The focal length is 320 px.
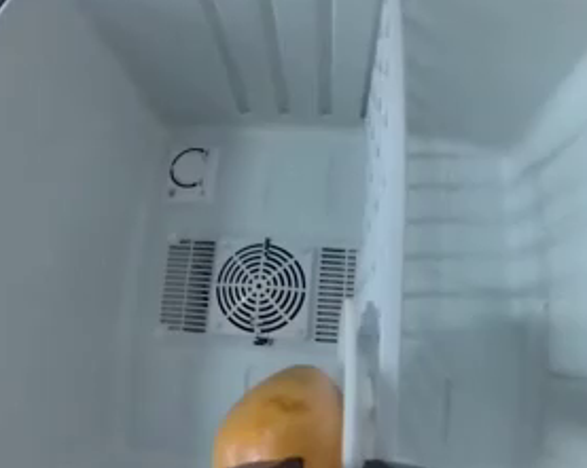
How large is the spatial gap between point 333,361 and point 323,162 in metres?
0.187

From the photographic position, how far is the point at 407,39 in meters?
0.213

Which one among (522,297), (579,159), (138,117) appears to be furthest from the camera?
(138,117)

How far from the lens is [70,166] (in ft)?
0.709

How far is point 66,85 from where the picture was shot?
0.668 feet

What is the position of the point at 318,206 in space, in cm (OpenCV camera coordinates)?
(2.3, -2.6, 29.9)

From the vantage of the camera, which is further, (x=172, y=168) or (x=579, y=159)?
(x=172, y=168)

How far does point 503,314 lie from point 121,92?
1.281ft

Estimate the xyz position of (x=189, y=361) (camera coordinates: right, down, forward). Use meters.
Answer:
(-0.095, 0.110, 0.265)

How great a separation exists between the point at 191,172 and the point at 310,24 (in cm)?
17.6

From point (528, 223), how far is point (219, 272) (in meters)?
0.293

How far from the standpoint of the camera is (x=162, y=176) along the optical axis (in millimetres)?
323

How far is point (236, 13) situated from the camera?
216mm

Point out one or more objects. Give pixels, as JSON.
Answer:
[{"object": "orange food", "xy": [278, 422]}, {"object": "white plate", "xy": [384, 183]}]

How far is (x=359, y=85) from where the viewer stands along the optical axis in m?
0.268

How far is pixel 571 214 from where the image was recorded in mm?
206

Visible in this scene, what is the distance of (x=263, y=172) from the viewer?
0.315m

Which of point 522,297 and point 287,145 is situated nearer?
point 522,297
